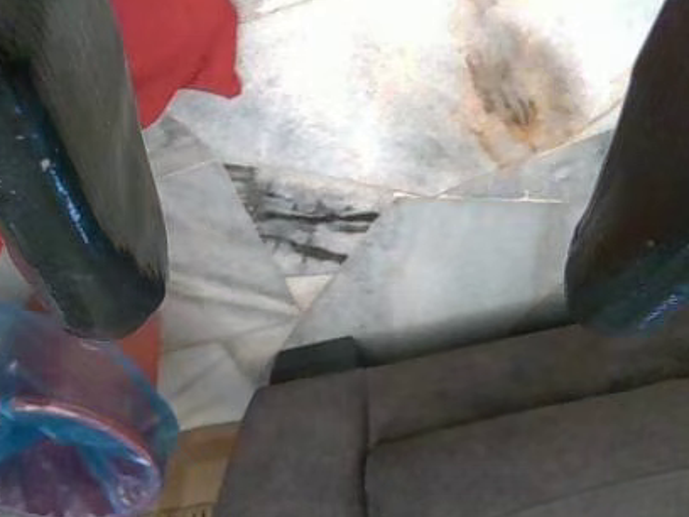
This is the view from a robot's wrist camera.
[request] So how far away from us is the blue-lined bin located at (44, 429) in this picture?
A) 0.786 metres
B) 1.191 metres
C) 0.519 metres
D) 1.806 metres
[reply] A) 0.786 metres
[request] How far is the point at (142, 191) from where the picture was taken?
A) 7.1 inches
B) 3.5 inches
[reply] B) 3.5 inches
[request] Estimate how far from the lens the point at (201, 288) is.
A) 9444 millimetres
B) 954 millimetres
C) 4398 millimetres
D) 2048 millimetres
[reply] B) 954 millimetres
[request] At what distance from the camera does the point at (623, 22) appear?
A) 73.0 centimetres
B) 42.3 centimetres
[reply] A) 73.0 centimetres
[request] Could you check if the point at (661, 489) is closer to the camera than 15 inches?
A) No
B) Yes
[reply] A) No
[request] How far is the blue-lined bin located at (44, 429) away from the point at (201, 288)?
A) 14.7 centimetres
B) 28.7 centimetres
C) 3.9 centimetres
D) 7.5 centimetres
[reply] B) 28.7 centimetres
